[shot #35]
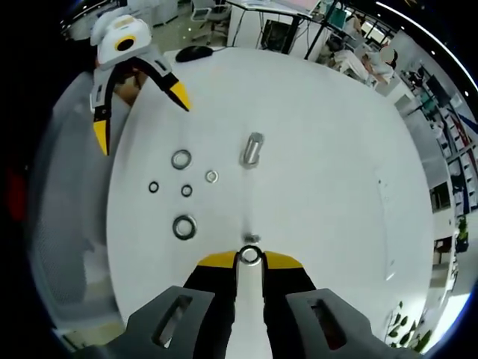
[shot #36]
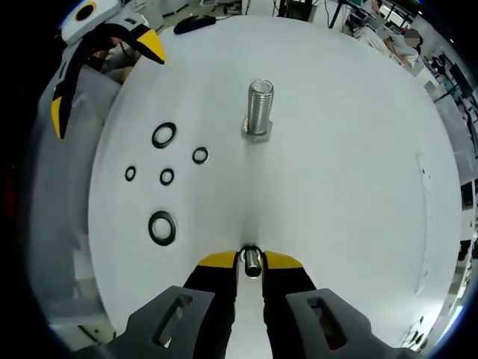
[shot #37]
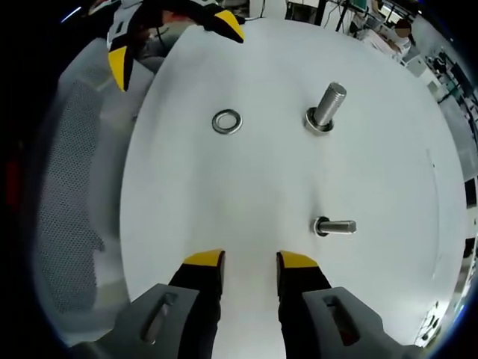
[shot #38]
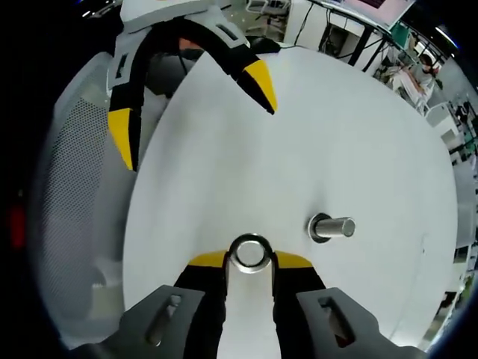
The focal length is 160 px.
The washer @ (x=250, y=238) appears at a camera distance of 12.7 centimeters.
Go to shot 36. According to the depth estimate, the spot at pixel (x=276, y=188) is 14.9 centimeters from the camera.
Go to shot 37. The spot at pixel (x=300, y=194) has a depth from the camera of 15.1 centimeters.
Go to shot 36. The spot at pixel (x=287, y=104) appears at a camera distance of 17.0 centimeters.
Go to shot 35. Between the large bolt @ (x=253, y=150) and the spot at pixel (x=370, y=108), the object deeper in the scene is the spot at pixel (x=370, y=108).
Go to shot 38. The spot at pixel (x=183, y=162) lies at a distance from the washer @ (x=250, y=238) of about 12.9 centimeters.
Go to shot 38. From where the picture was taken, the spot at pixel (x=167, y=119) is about 21.2 centimeters away.
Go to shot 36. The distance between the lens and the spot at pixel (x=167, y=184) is 15.0 centimeters.
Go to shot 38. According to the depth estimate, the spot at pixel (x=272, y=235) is 17.0 centimeters from the camera.
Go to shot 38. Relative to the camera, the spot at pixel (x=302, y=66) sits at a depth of 25.3 centimeters.
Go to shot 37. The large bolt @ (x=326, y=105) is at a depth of 12.6 centimeters.
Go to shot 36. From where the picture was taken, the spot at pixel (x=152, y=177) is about 15.2 centimeters away.
